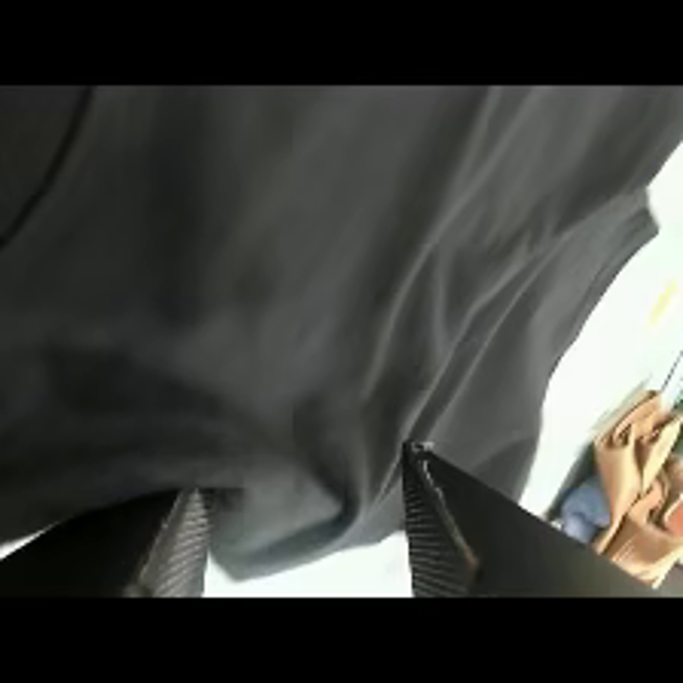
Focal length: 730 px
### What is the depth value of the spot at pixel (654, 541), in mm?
roughly 549 millimetres

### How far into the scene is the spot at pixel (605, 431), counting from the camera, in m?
roughly 0.569 metres

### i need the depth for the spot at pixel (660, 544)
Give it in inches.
roughly 21.5 inches

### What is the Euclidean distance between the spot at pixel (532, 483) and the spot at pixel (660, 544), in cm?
roughly 15.5 centimetres

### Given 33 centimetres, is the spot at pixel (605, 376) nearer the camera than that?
nope

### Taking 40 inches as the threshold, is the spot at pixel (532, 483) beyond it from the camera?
nope

